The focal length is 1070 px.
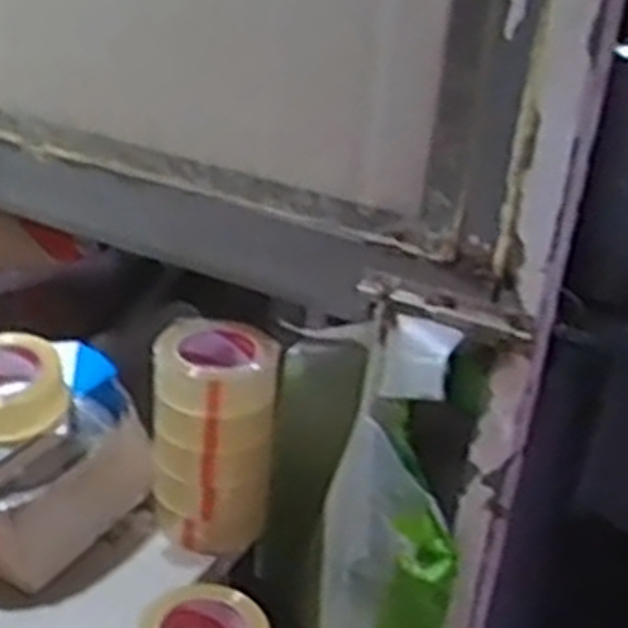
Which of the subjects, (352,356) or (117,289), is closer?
(352,356)

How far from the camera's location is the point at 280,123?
94.7 cm

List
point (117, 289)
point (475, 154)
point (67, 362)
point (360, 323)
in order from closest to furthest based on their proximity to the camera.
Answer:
point (475, 154)
point (360, 323)
point (67, 362)
point (117, 289)

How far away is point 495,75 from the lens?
2.718 ft

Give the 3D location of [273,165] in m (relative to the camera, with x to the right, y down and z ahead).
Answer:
(-0.037, -0.131, 0.965)

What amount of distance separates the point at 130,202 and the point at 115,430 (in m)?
0.223

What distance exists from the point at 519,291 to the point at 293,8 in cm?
30.0

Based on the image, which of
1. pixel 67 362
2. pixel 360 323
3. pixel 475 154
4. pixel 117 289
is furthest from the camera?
pixel 117 289

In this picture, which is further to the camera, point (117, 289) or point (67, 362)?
point (117, 289)

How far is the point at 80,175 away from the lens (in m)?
1.041

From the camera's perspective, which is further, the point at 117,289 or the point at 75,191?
the point at 117,289

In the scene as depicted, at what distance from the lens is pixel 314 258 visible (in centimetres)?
95.8

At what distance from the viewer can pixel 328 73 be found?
90.8 cm

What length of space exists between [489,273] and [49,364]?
0.436 metres

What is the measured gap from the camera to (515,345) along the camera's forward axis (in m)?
0.898

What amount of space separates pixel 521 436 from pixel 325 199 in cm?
26.4

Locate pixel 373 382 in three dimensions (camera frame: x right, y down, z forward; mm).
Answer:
(51, 60, 935)

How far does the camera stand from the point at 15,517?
3.056ft

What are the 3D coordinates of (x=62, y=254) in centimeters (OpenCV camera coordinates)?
(-33.0, -7.8, 139.9)

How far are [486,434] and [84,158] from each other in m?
0.458

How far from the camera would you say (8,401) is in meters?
1.020

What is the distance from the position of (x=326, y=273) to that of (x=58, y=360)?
286 mm

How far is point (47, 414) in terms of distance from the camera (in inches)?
39.88
